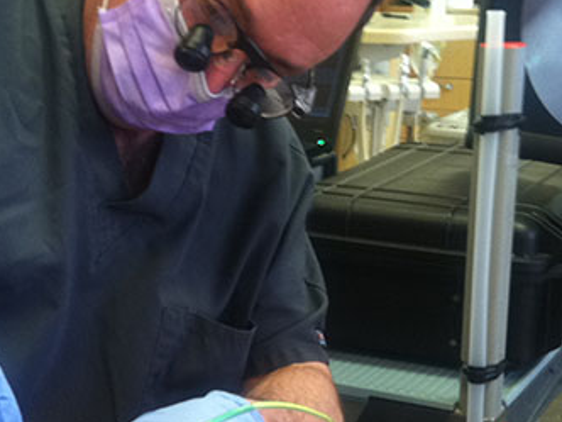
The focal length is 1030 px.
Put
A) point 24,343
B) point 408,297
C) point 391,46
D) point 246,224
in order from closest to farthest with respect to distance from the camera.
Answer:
point 24,343
point 246,224
point 408,297
point 391,46

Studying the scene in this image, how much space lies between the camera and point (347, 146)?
3.22 metres

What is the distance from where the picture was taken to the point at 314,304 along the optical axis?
4.46 feet

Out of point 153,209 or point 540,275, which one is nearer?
point 153,209

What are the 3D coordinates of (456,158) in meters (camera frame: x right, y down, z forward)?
(0.32, -0.09, 1.93)

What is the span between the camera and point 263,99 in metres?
1.16

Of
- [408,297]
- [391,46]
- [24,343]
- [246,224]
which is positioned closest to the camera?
[24,343]

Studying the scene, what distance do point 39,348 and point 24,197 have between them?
0.16 meters

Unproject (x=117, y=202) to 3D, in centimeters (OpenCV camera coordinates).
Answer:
(-18, -1, 115)

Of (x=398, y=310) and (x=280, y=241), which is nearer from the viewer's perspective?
(x=280, y=241)

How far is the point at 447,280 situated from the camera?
153cm

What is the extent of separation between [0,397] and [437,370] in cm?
86

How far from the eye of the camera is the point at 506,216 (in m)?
1.28

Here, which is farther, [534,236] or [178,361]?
[534,236]

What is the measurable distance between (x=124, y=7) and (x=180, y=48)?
92 mm

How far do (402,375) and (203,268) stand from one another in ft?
1.49

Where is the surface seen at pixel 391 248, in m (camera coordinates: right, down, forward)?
(0.16, 0.06, 1.56)

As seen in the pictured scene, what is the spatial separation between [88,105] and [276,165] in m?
0.28

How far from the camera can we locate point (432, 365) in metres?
1.61

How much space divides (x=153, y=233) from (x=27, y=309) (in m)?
0.18

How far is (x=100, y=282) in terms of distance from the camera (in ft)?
3.79

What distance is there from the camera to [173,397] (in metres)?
1.24

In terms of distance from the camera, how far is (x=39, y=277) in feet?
3.54
